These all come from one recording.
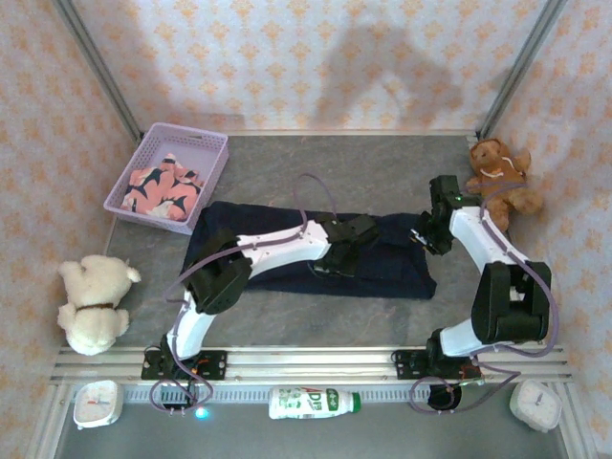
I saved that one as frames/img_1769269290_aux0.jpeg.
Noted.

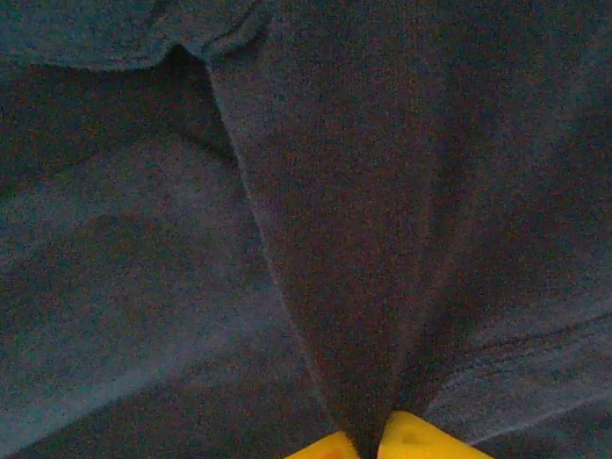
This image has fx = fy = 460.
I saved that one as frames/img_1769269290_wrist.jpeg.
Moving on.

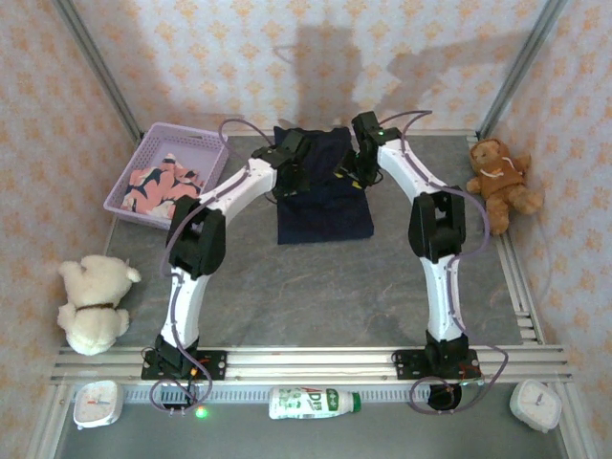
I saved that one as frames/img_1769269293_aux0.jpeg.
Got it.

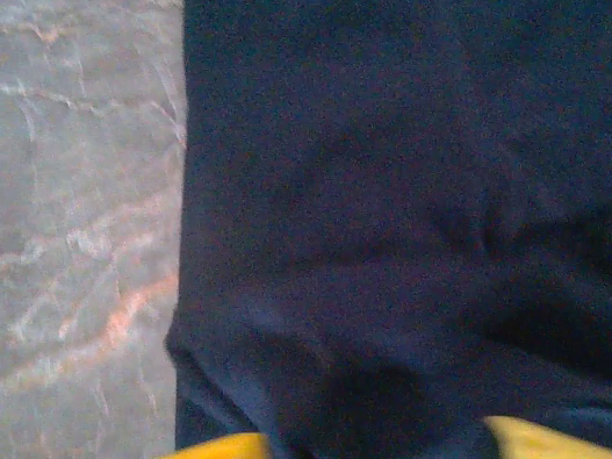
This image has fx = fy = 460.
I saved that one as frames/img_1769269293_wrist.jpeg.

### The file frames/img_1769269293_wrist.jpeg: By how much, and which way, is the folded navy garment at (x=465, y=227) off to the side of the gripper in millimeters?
right: 32 mm

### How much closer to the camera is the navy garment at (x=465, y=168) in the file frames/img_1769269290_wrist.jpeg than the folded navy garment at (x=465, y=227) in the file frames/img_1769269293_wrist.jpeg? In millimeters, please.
49 mm

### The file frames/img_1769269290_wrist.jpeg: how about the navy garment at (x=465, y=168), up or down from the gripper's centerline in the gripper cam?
up

